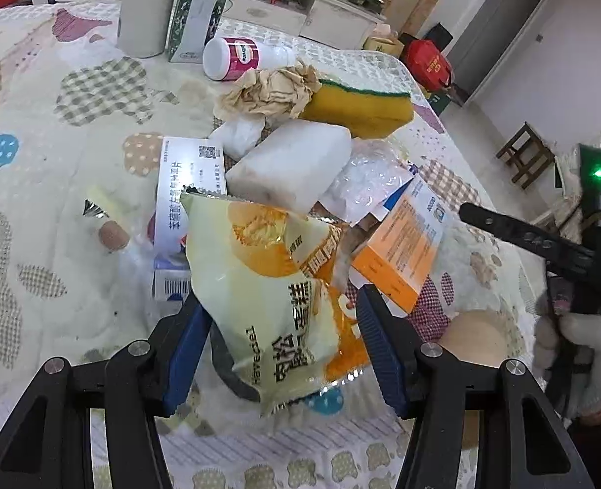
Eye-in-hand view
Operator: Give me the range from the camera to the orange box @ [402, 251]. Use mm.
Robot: 227 mm
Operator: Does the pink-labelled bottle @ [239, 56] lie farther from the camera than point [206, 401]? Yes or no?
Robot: Yes
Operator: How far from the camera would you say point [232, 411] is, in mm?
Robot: 141 mm
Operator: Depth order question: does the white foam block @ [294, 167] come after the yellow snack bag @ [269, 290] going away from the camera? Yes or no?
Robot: Yes
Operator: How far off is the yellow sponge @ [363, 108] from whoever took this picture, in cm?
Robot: 22.9 cm
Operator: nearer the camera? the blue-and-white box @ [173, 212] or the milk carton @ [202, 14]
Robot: The blue-and-white box
